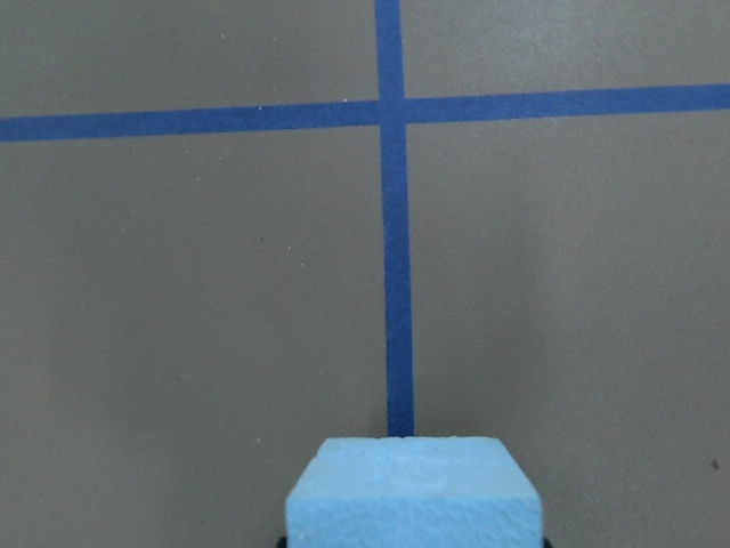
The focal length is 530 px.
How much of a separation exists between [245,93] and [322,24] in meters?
0.041

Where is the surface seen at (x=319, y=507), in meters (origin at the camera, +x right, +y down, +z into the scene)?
(-0.010, 0.052, 0.117)

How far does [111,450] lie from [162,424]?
0.022 metres

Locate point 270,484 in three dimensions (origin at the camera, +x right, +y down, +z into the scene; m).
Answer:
(-0.035, 0.079, 0.196)

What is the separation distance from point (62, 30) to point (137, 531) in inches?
7.90

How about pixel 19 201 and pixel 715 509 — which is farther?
pixel 19 201

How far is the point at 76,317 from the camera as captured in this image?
0.672ft

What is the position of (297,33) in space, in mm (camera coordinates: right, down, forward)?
(-27, -94, 208)

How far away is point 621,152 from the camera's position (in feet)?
0.651

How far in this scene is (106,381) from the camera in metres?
0.202

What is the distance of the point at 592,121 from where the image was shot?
0.200 m

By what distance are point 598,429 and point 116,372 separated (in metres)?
0.182

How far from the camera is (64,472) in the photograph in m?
0.201

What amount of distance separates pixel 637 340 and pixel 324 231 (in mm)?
123

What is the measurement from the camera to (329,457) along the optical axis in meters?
0.144

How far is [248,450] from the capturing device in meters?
0.198

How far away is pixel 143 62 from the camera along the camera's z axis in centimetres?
21.1

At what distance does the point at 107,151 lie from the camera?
20.9 centimetres

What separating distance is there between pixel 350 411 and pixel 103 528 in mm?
104
